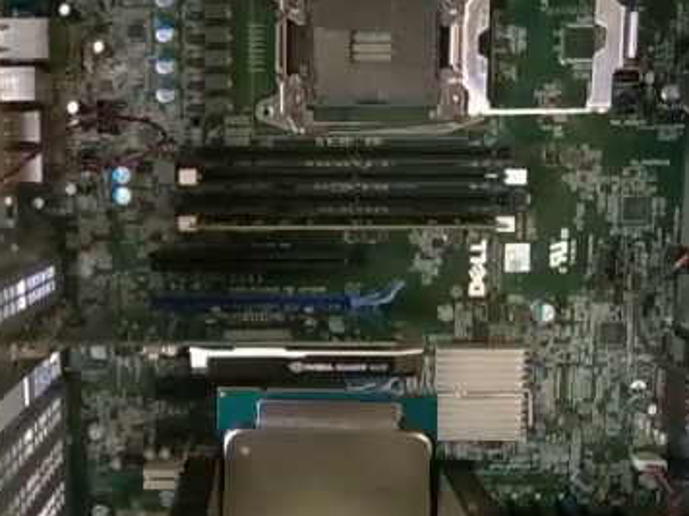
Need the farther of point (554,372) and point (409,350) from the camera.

point (554,372)

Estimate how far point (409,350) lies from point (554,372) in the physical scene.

110 millimetres

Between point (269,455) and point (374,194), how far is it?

206 millimetres

